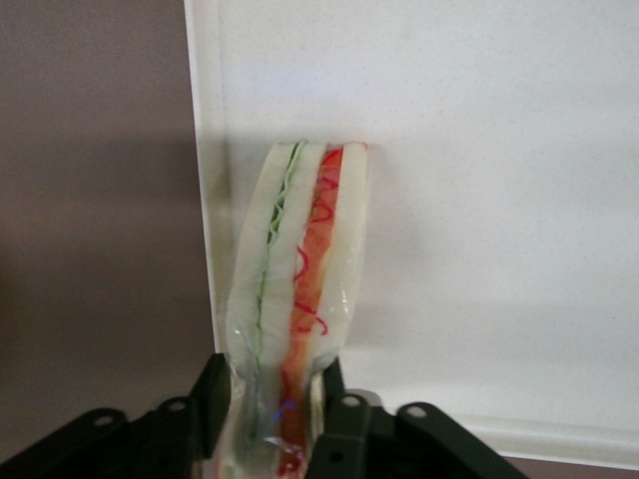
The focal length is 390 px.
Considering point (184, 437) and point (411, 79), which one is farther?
point (411, 79)

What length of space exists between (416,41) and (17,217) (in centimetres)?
23.5

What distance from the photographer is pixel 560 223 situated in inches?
7.42

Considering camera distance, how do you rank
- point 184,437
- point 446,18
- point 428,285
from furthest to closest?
point 428,285, point 446,18, point 184,437

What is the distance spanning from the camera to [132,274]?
228mm

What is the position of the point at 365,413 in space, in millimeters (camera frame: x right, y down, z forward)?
(13, 49, 112)

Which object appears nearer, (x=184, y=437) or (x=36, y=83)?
(x=184, y=437)

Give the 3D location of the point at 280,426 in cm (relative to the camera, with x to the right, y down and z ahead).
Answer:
(-1.5, 6.6, 13.9)

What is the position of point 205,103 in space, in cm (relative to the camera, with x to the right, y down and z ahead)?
(-5.6, -6.8, 18.5)

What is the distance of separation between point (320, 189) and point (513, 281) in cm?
11.5

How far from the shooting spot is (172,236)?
0.710 feet

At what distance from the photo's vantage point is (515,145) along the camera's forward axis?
0.178 m

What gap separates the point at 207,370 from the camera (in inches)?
5.49

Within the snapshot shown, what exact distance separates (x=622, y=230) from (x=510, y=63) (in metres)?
0.098

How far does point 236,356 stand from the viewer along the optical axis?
14.7 cm

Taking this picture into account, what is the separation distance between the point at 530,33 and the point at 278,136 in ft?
0.386

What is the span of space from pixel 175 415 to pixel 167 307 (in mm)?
136

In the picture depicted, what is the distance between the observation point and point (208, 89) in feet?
0.599

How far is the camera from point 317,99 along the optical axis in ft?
0.589

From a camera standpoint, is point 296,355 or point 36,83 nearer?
point 296,355

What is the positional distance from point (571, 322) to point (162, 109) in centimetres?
24.0

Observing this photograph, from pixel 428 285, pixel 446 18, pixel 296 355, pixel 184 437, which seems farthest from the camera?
pixel 428 285

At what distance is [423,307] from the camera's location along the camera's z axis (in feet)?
0.699
